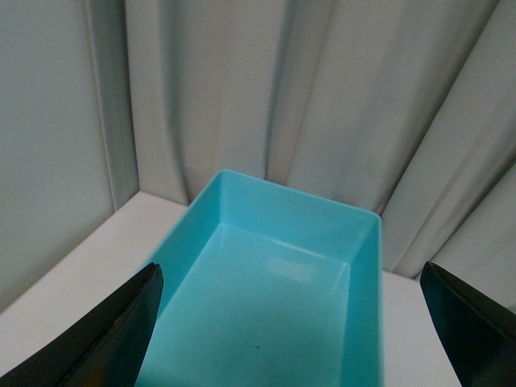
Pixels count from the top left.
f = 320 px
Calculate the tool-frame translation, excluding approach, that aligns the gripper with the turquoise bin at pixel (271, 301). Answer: Right 1.0 centimetres, then down 26.3 centimetres
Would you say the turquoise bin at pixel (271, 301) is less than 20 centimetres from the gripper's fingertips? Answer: No
